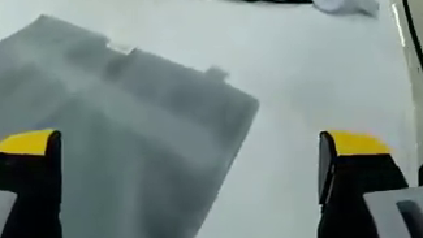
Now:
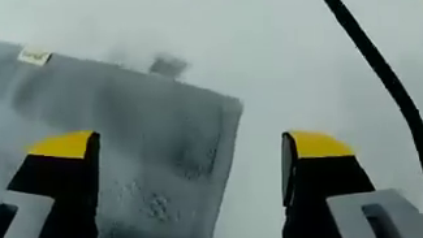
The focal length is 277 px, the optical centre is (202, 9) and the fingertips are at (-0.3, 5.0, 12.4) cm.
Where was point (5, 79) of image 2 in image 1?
[93, 58]
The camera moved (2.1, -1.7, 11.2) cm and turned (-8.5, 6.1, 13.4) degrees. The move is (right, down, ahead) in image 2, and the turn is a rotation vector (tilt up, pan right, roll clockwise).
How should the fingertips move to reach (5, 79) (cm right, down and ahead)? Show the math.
In image 1: (93, 58)
Lens distortion: too large to triangulate
Depth by eye ≈ 19.2 cm
Right of the camera ≈ -17.2 cm
Down from the camera ≈ 6.2 cm
From the fingertips = (right, down, depth) - fingertips = (-17.2, 6.2, 19.2) - (-0.3, 5.0, 12.4) = (-16.9, 1.2, 6.8) cm
If I closed now, would that point be between the fingertips? no
